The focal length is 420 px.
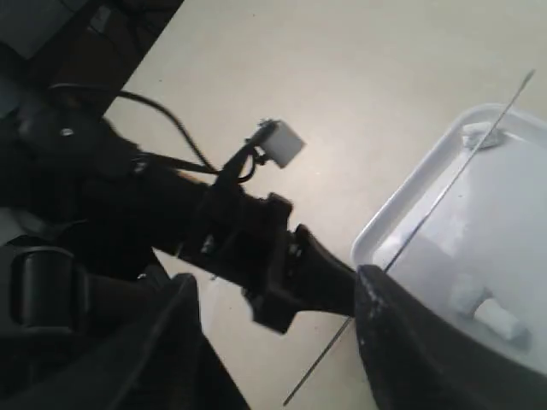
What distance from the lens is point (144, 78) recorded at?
0.788 metres

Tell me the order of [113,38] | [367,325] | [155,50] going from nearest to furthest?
[367,325] → [155,50] → [113,38]

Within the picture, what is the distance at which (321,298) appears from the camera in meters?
0.265

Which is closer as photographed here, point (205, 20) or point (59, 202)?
point (59, 202)

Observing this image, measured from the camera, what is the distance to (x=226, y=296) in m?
0.468

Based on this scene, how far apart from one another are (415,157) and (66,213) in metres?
0.300

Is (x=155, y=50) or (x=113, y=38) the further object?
(x=113, y=38)

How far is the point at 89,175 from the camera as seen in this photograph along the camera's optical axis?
0.813ft

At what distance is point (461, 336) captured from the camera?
3.13 inches

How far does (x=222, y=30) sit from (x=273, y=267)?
0.542 metres

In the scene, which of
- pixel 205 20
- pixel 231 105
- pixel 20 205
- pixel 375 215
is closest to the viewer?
pixel 20 205

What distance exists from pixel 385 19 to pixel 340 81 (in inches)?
3.42

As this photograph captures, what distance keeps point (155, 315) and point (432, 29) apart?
1.463ft

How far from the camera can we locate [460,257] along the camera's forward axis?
34.0cm

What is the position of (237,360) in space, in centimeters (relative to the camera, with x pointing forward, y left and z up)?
(42.9, 3.6, -17.5)

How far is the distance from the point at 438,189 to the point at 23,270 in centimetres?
38.3

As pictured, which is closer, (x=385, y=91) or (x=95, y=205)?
(x=95, y=205)

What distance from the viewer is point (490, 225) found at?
33.6cm

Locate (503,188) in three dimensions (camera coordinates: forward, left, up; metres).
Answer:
(0.341, -0.186, -0.001)

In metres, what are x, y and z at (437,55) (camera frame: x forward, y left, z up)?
(0.429, -0.166, 0.134)

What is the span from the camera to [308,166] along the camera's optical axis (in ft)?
1.547

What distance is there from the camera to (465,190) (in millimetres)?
358

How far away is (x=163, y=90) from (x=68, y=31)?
1.154 meters
